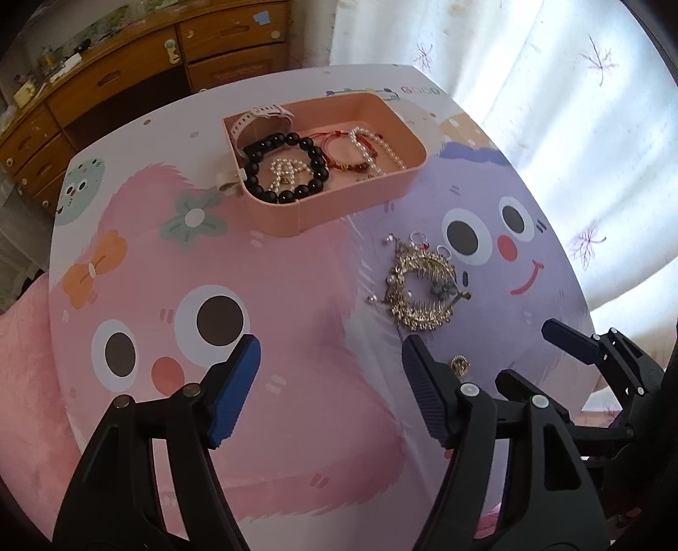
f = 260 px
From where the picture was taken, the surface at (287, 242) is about 229 millimeters away.
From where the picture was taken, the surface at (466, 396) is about 69 millimeters away.
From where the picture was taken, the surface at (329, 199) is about 205 millimeters away.
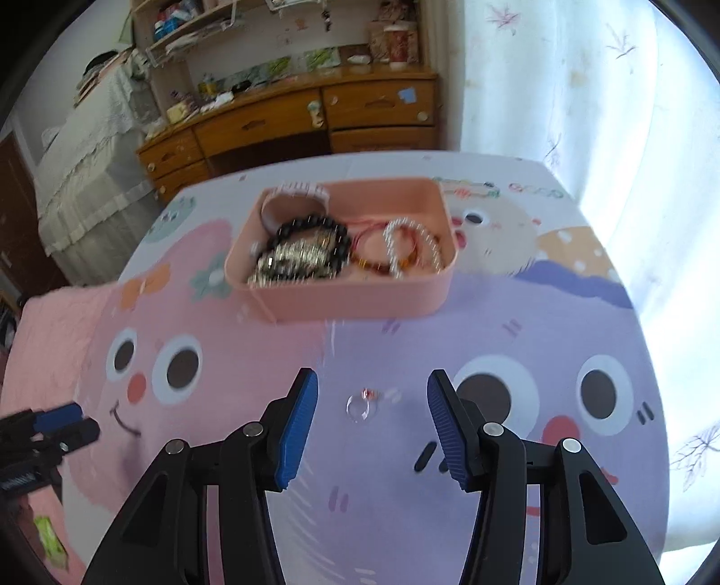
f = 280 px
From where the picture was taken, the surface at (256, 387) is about 191 millimeters away.
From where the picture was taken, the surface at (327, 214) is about 262 millimeters away.
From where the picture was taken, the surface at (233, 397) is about 187 millimeters away.
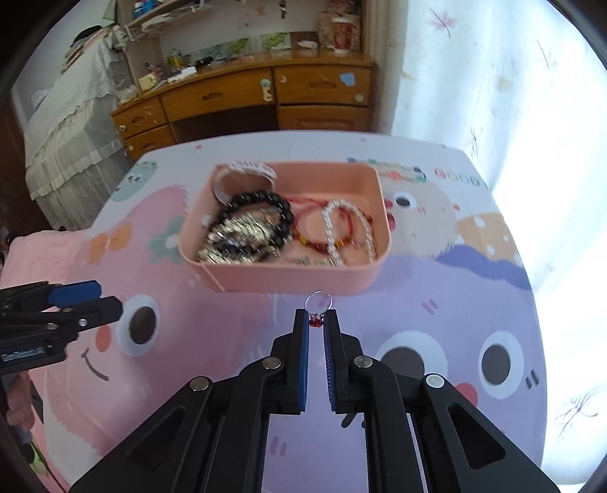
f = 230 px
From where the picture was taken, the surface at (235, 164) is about 213 millimeters away.
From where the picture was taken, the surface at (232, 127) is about 798 millimeters away.
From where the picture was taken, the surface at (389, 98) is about 480 millimeters away.
